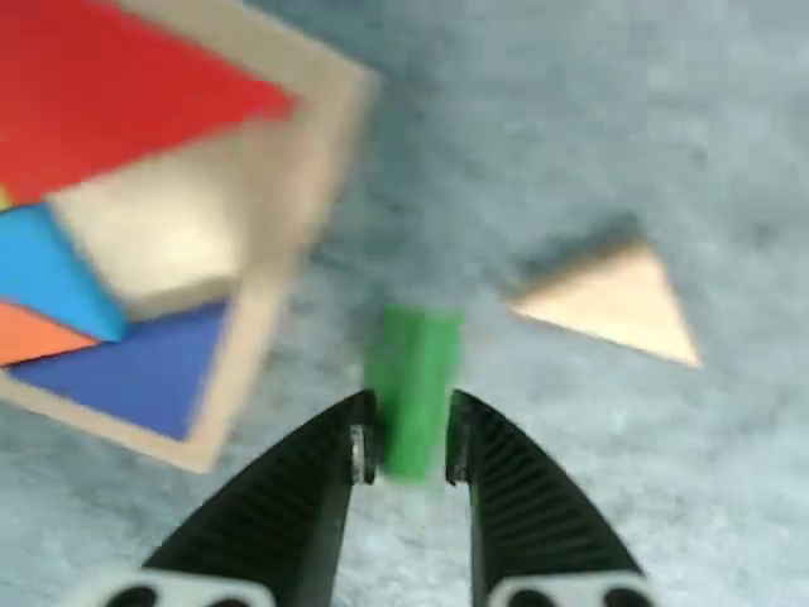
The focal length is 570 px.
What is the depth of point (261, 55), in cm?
10.6
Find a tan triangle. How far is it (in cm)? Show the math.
Location: (612, 305)
Endpoints: (602, 338), (631, 243)
Size in the image = sqrt((631 - 602)^2 + (338 - 243)^2) = 99 px
Physical size ≈ 2.3 cm
Distance from the camera = focal length * physical size / size in the image = 570 * 2.3 / 99 = 13.2 cm
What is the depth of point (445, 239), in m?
0.130
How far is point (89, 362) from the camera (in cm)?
14.4
